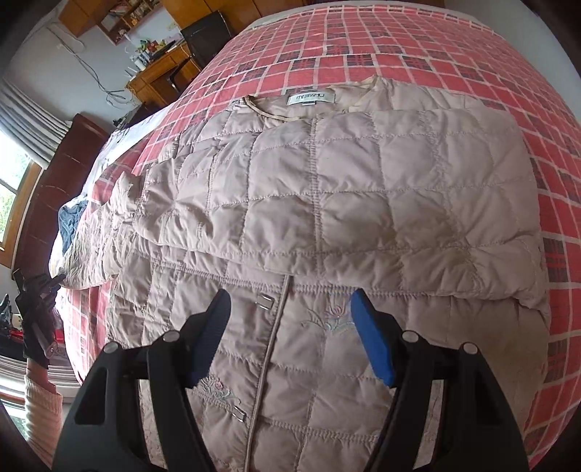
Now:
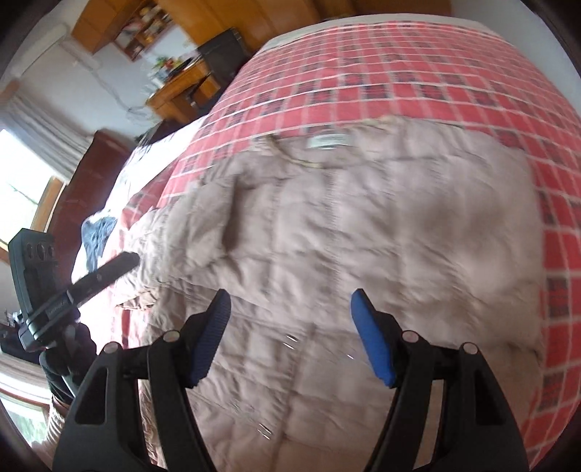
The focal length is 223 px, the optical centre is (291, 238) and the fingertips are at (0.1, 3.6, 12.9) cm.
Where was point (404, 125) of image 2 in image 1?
[389, 84]
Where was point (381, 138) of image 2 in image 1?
[365, 95]
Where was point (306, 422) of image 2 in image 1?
[286, 400]
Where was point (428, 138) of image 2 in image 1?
[414, 96]
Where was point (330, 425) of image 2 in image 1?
[314, 403]
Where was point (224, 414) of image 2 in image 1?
[193, 394]
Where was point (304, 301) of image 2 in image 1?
[282, 250]
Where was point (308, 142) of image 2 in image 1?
[288, 100]
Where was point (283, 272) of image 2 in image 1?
[258, 219]
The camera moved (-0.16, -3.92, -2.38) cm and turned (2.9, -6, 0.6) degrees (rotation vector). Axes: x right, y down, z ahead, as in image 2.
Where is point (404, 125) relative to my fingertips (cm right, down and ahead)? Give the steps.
In image 1: (389, 84)
Lens distortion: too large to triangulate
Estimated depth ≈ 22.2 cm
Right of the camera ≈ 13.8 cm
Down from the camera ≈ -13.8 cm
From the fingertips = (right, down, depth) - fingertips = (13.8, -13.8, 22.2) - (0.1, 3.6, 12.9) = (13.7, -17.4, 9.3) cm
Between the fingers? no
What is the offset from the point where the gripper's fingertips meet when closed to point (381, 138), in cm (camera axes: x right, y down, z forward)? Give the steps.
In image 1: (365, 95)
Lens distortion: too large to triangulate
Estimated depth ≈ 23.2 cm
Right of the camera ≈ 10.8 cm
Down from the camera ≈ -11.9 cm
From the fingertips = (right, down, depth) - fingertips = (10.8, -11.9, 23.2) - (0.1, 3.6, 12.9) = (10.7, -15.5, 10.3) cm
Between the fingers? no
